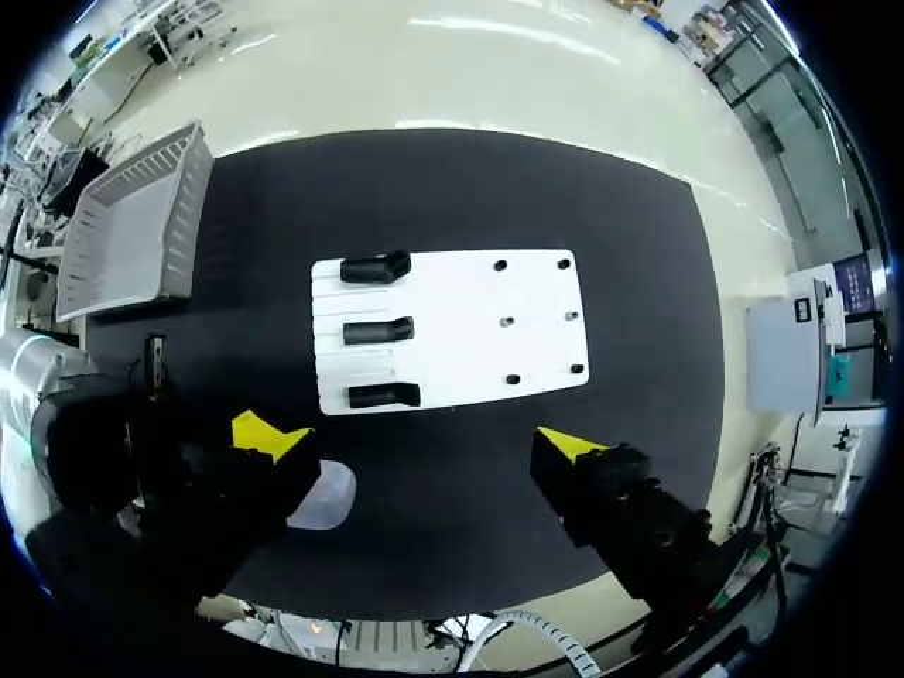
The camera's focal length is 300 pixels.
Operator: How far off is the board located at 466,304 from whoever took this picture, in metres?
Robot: Looking through the camera, the board located at 466,304 is about 0.306 metres away.
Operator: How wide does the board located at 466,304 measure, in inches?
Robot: The width across the board located at 466,304 works out to 6.3 inches.
